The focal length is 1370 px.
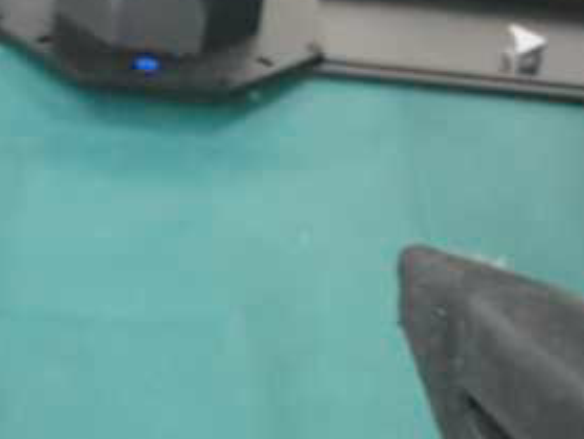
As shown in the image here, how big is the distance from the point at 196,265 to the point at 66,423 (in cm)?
11.5

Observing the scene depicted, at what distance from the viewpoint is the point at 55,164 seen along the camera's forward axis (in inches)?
25.07

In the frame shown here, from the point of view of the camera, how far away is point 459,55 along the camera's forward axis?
77.7 cm

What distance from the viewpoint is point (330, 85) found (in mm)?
737

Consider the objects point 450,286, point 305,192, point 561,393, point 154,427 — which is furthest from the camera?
point 305,192

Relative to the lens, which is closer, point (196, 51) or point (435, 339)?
point (435, 339)

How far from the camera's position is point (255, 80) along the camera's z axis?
27.17 inches

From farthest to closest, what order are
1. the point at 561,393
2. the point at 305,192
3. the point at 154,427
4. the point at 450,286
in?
the point at 305,192 > the point at 154,427 > the point at 450,286 > the point at 561,393

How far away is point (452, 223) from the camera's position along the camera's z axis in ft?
2.10

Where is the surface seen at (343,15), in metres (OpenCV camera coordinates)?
(0.030, -0.119, 0.802)

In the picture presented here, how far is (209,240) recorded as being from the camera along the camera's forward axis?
0.60m

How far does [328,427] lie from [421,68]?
292 mm

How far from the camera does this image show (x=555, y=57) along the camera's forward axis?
2.601 ft

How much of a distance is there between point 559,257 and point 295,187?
0.412 feet

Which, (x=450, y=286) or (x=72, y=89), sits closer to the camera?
(x=450, y=286)

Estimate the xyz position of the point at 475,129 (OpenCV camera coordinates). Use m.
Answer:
(0.095, -0.047, 0.720)

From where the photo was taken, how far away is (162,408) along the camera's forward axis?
509 mm

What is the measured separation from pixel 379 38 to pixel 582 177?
153mm

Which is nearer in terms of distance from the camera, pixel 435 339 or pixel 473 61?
pixel 435 339

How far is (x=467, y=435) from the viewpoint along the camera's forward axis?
13.6cm

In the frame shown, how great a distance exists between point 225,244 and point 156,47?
0.435ft

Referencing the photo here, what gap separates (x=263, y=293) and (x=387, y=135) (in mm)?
157

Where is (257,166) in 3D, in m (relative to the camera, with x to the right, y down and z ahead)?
(-0.017, -0.025, 0.660)
